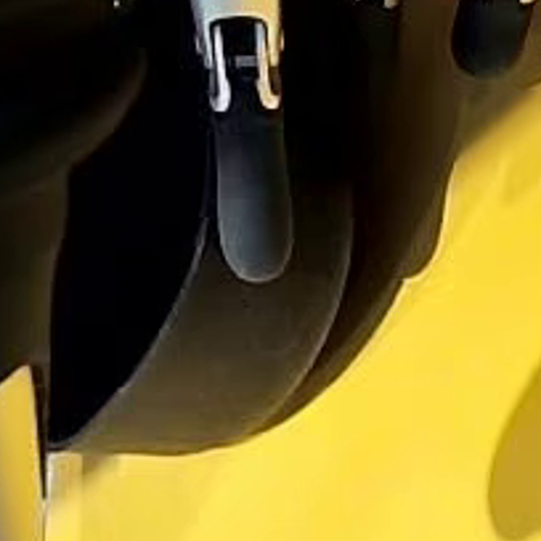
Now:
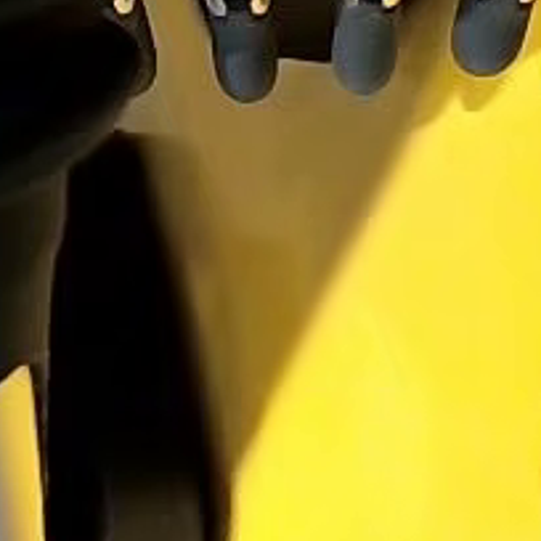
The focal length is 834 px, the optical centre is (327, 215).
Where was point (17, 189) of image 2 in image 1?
on the gripper
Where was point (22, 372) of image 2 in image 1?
on the gripper
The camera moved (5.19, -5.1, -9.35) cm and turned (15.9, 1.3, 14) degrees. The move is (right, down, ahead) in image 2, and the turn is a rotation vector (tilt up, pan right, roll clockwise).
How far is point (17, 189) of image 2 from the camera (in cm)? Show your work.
In image 1: it moves with the camera, so can't triangulate
Depth by eye ≈ 5.9 cm
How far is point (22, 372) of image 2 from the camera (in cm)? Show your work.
In image 1: it moves with the camera, so can't triangulate
Depth by eye ≈ 7.2 cm
